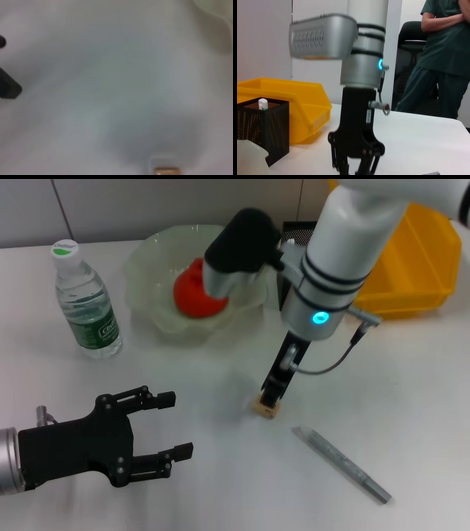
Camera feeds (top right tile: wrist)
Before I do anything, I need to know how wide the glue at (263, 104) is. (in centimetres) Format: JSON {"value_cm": 1.5}
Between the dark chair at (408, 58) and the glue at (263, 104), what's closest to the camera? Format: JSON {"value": "glue"}
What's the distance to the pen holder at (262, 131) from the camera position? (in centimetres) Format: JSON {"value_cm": 38.6}
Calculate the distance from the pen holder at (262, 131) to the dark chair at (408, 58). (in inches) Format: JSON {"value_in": 83.0}
